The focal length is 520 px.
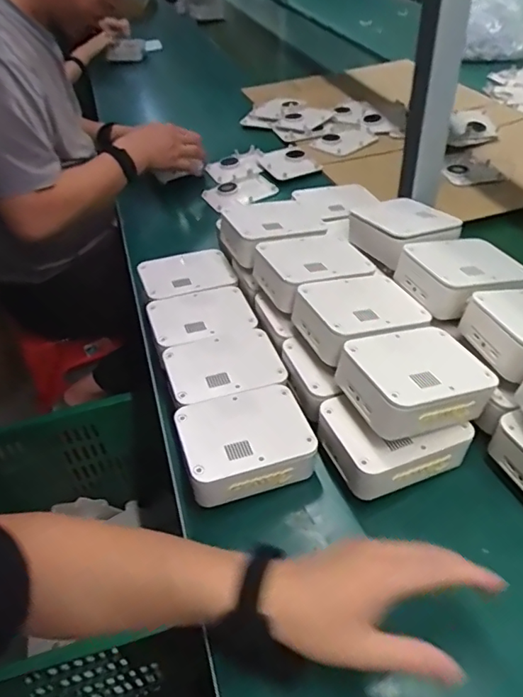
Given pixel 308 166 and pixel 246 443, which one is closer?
pixel 246 443

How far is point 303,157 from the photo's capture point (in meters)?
1.050

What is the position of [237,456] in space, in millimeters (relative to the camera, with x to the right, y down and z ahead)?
(-24, 104, 503)

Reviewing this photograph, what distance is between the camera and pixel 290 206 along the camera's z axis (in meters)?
0.768

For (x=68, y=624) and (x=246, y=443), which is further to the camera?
(x=246, y=443)

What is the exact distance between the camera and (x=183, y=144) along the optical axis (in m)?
0.968

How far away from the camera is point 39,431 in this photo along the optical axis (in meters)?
1.074

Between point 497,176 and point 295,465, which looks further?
point 497,176

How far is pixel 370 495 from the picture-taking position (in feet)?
1.607

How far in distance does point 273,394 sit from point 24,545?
272mm

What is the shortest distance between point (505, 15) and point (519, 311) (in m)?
1.223

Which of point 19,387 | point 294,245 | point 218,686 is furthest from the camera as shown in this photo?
point 19,387

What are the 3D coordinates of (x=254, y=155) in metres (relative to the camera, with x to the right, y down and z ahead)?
(-0.016, -0.404, 1.090)

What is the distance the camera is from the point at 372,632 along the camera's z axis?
348mm

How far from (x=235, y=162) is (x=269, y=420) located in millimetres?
719

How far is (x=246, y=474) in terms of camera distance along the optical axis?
1.624ft

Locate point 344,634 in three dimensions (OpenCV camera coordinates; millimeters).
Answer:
(55, 191, 349)

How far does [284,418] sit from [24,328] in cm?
115.3

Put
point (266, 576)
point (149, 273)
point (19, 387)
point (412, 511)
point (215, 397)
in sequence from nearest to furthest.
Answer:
1. point (266, 576)
2. point (412, 511)
3. point (215, 397)
4. point (149, 273)
5. point (19, 387)

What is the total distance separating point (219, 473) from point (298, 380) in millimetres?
149

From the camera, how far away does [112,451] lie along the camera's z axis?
114.2cm

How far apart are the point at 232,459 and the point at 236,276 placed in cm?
31.4

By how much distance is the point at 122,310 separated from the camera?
4.646ft
